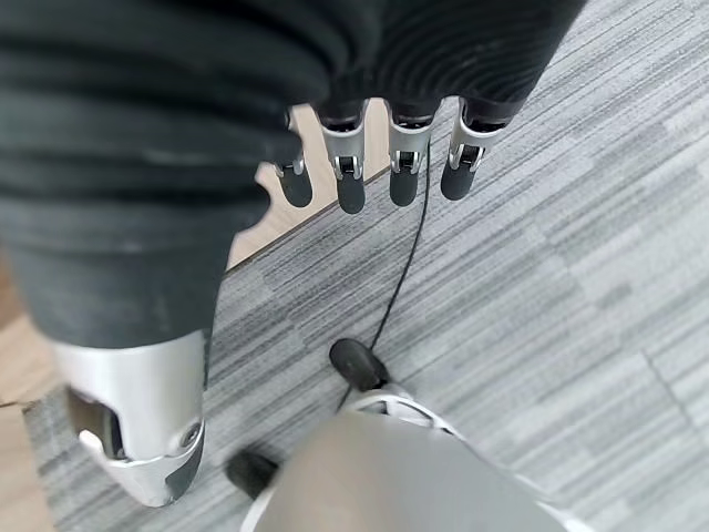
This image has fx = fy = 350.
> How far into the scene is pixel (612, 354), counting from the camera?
59.6 centimetres.
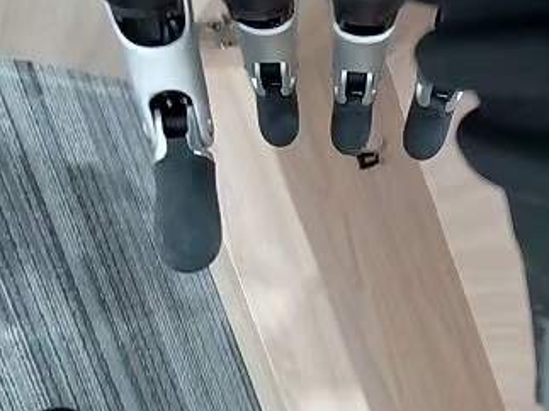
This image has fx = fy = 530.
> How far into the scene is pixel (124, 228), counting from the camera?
59.5 centimetres.
